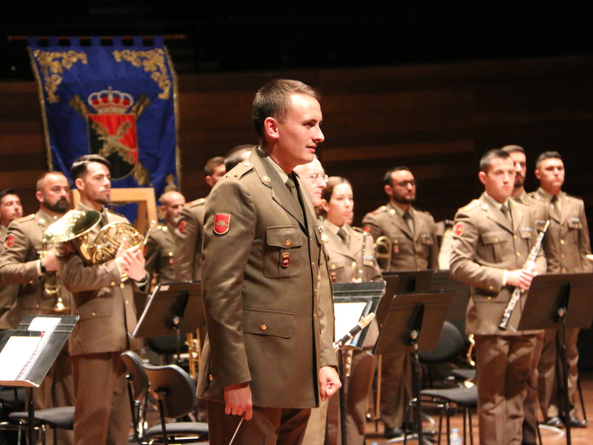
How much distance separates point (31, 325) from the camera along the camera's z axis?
7804 millimetres

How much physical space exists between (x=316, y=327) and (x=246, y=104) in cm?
1243

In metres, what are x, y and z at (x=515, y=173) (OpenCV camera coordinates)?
(1.62, -0.36, 12.43)

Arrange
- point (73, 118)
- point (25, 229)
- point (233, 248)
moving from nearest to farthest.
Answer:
point (233, 248) < point (25, 229) < point (73, 118)

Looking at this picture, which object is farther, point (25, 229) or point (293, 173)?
point (25, 229)

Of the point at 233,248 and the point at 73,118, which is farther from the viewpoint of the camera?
the point at 73,118

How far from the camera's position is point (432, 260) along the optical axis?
15.5 m

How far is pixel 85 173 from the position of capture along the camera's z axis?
928cm

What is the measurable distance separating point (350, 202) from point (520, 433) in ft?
5.72

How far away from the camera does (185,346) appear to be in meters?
14.2

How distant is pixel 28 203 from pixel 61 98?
1.07 metres

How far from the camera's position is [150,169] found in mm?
16896

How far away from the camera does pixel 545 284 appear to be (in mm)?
9359

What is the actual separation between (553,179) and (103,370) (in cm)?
577

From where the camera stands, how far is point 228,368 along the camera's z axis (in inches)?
198

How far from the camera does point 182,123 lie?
688 inches

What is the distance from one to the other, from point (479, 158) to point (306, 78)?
7.08 feet

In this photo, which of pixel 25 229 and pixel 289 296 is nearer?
pixel 289 296

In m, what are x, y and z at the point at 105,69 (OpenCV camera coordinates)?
(-1.87, -1.50, 16.49)

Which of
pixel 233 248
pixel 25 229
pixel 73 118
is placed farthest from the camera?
pixel 73 118

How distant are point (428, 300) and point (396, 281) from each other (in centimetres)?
133

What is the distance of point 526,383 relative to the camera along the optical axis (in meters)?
10.8

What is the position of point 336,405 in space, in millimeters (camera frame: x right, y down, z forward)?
(227, 1033, 9490)
